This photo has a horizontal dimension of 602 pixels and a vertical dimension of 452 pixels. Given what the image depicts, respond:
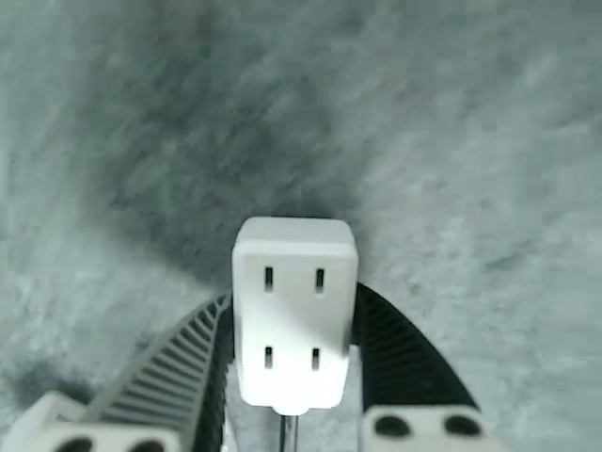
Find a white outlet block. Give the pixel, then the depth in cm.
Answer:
(293, 315), 10.8 cm

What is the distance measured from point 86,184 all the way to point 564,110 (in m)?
0.14

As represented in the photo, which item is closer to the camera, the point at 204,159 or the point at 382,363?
the point at 382,363

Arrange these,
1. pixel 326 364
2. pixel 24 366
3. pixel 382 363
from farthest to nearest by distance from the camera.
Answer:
pixel 24 366
pixel 326 364
pixel 382 363

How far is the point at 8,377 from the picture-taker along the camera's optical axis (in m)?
0.15

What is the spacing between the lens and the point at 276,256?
0.10m

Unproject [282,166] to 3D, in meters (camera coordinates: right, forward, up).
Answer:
(-0.005, 0.121, 0.017)

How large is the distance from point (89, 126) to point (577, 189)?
0.14 metres

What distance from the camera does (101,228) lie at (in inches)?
4.99

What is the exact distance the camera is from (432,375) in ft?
0.29

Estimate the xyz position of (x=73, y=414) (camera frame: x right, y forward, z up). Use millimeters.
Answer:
(-76, 143, -63)

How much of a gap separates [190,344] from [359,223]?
0.198 feet

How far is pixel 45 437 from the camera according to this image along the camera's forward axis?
0.234 feet

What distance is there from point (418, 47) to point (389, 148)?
27 millimetres

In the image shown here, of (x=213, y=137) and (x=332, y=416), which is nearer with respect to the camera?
(x=213, y=137)

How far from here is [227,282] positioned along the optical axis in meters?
0.14

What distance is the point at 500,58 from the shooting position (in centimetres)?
11.1

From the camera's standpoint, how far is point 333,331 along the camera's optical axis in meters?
0.11
